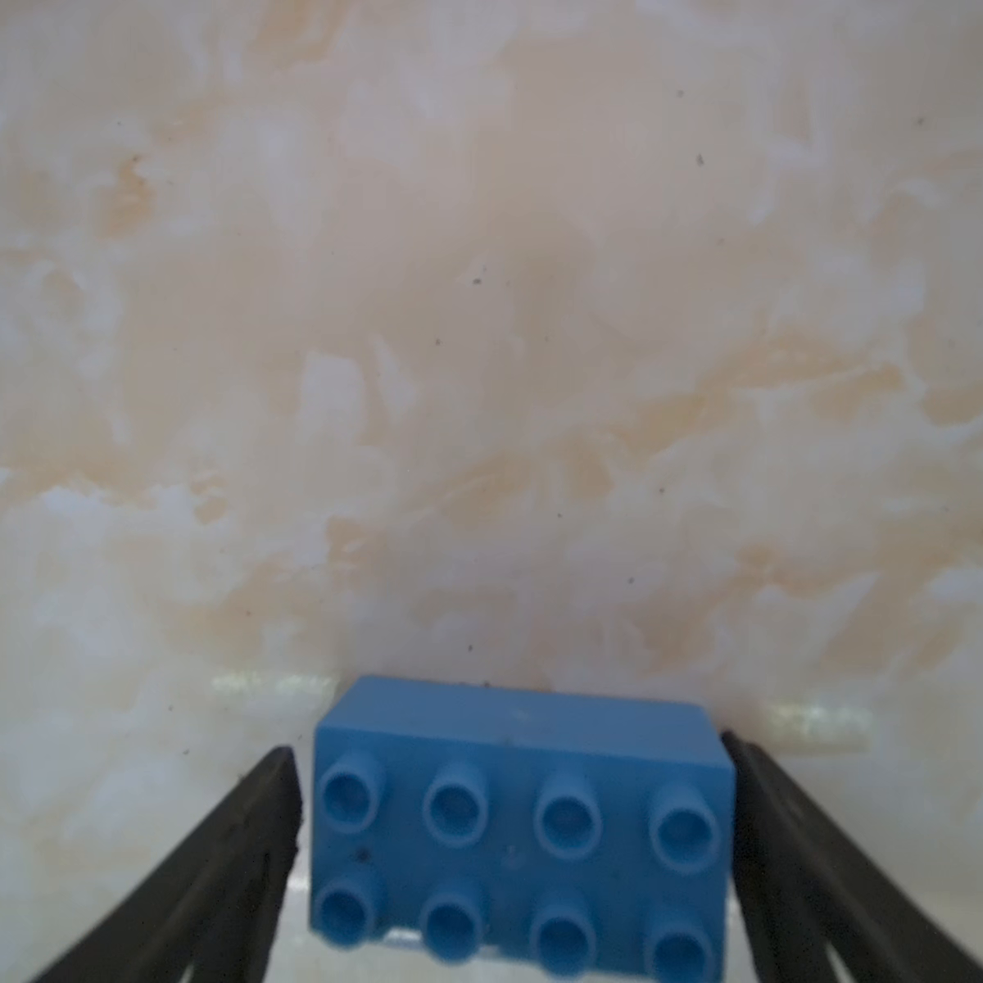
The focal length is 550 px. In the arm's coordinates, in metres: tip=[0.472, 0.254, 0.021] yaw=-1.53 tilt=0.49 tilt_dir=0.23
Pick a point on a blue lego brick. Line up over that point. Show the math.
Blue lego brick: pixel (523, 824)
Where the gripper would land: (517, 790)
Error right in the picture ≈ 0.003 m
Error up in the picture ≈ 0.005 m (measured parallel to the ground, though from here the point appears below the landing spot)
Picture right, in the arm's axes = (cos(yaw), sin(yaw)) = (cos(-1.53), sin(-1.53)) = (0.041, -0.999)
Picture up, in the arm's axes = (-sin(yaw), cos(yaw)) = (0.999, 0.041)
Move = error right · picture right + error up · picture up = 0.003 · (0.041, -0.999) + 0.005 · (0.999, 0.041) = (0.005, -0.003) m
Goal = tip + move = (0.472, 0.254) + (0.005, -0.003) = (0.477, 0.251) m
Distance to move = √(0.005² + (-0.003)²) = 0.006 m
Lined up before the move (within 0.02 m)? 0.006 < 0.02, so yes
